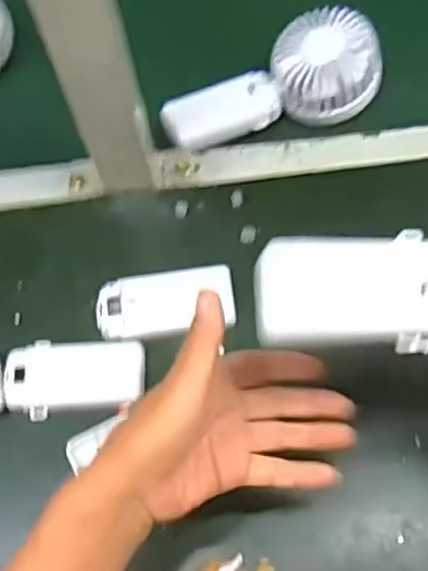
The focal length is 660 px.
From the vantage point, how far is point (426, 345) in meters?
0.451

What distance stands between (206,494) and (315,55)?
389 mm

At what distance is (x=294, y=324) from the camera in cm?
31.2

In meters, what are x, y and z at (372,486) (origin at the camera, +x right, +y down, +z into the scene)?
(0.103, 0.130, 0.409)

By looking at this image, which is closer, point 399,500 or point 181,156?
point 399,500

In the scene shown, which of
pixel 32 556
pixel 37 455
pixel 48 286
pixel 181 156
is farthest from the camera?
pixel 181 156

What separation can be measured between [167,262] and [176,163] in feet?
0.300

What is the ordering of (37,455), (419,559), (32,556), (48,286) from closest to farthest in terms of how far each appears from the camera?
(32,556), (419,559), (37,455), (48,286)

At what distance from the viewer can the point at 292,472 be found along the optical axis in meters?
0.351

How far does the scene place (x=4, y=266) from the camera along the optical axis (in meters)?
0.515

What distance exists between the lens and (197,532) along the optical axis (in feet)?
1.325

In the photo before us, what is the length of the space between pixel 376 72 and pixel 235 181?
0.156m

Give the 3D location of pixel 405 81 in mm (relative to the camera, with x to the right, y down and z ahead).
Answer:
(357, -365, 1283)

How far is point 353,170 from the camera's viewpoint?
53.9 cm

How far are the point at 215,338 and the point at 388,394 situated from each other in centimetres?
16.5

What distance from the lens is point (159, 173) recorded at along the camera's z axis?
21.58 inches

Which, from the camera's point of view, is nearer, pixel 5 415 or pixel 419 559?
pixel 419 559

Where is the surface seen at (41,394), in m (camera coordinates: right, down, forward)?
(-0.117, 0.076, 0.459)

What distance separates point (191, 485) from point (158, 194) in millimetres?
267

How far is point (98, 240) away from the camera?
0.512 metres

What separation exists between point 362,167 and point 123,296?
216mm

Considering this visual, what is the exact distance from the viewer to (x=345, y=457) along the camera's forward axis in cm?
42.0

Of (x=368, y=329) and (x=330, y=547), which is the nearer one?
(x=368, y=329)
